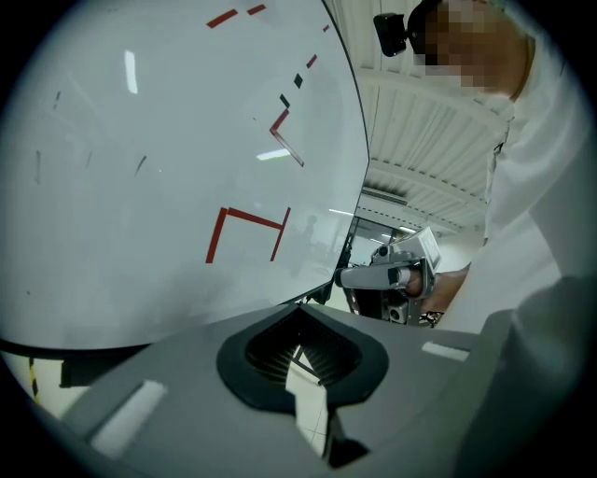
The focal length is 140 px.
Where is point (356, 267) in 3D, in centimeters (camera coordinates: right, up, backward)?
(7.2, -4.0, -16.7)

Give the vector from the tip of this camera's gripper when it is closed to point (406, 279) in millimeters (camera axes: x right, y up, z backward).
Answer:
(141, -8, -55)

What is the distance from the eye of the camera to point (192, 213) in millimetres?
143

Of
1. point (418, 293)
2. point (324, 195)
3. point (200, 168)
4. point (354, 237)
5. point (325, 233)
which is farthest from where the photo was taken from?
point (354, 237)

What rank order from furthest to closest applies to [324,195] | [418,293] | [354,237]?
1. [354,237]
2. [324,195]
3. [418,293]

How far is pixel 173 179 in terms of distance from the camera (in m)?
0.113

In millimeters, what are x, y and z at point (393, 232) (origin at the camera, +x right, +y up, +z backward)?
(3465, 116, -4661)

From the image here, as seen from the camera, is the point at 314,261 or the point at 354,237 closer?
the point at 314,261

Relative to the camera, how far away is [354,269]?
166mm

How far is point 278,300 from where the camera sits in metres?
0.383

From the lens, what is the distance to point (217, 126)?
129 mm

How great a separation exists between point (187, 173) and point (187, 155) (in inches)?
0.78

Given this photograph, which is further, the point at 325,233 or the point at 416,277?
the point at 325,233

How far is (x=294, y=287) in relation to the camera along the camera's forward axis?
17.49 inches

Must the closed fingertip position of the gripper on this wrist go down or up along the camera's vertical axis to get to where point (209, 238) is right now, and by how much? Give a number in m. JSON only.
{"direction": "up", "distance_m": 0.050}

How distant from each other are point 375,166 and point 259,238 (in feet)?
9.457

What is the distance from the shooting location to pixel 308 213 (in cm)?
37.4

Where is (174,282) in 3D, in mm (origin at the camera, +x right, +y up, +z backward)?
(-161, -60, -141)

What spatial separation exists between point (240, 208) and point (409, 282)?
10.72 inches

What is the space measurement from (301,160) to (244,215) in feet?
0.572

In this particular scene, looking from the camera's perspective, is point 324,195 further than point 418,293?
Yes

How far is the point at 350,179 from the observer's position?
60.1cm

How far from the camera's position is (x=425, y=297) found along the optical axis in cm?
15.0

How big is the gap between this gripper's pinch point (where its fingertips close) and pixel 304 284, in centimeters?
42.4

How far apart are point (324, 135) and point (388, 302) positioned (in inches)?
15.75

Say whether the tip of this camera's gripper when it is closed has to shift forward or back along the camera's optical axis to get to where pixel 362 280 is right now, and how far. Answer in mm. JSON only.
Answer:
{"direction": "forward", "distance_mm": 52}

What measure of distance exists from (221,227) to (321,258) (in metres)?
0.453
